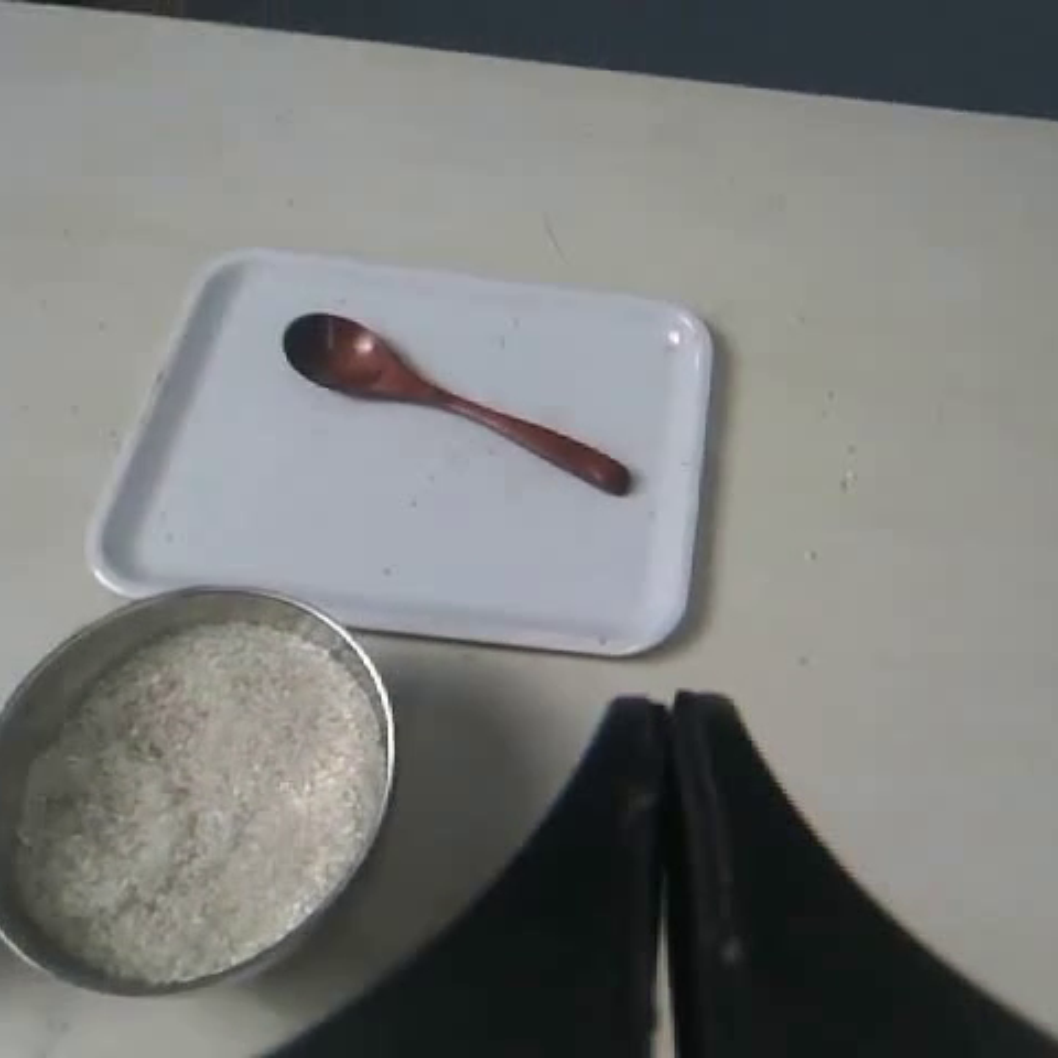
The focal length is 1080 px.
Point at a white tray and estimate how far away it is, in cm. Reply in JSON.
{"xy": [221, 532], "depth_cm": 48.1}
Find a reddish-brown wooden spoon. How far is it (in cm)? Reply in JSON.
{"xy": [450, 406], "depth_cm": 51.7}
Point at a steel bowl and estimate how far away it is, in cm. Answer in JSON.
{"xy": [12, 708], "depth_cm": 37.4}
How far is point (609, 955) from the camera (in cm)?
7.0
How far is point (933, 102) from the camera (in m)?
1.009
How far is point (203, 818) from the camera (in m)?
0.389
